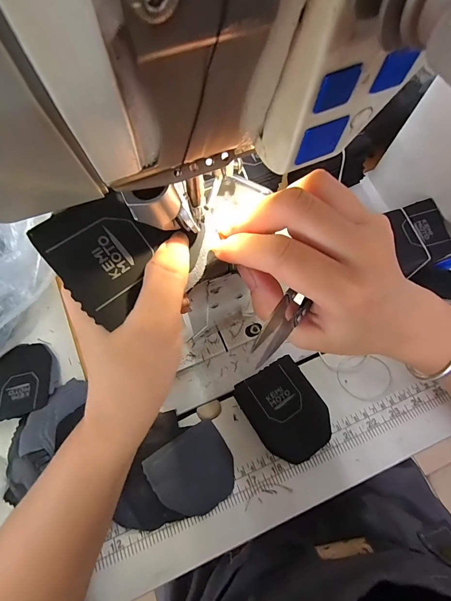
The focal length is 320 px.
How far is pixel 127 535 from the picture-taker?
0.28 meters

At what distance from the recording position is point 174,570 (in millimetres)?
268

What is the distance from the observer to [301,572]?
11.13 inches

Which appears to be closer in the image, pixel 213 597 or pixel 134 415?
pixel 134 415

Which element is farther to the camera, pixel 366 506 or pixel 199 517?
pixel 366 506

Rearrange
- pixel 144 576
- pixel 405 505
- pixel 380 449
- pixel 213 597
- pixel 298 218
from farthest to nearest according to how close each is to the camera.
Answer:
1. pixel 405 505
2. pixel 213 597
3. pixel 380 449
4. pixel 144 576
5. pixel 298 218

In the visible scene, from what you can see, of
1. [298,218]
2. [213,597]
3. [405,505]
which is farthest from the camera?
[405,505]

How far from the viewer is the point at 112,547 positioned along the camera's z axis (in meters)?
0.28

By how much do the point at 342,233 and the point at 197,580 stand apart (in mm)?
451

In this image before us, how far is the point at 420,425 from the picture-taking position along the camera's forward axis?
30.4 cm

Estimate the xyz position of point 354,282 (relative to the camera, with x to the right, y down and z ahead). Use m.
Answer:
(0.057, -0.008, 0.143)

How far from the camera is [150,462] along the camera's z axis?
0.931ft

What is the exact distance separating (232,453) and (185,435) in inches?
1.86

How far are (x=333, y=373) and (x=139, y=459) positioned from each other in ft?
0.67

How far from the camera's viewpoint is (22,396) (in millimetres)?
323

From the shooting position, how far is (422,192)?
33.6 centimetres

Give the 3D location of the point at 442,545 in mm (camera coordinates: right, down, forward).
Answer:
(177, 200, 263)

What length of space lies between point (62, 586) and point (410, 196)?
0.44 m

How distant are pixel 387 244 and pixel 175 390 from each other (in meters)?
0.24

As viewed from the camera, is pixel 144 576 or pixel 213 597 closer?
pixel 144 576

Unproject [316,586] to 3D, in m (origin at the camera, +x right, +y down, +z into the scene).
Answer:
(0.068, 0.214, 0.241)

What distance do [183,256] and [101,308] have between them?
0.05 meters

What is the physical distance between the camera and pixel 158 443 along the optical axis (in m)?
0.29
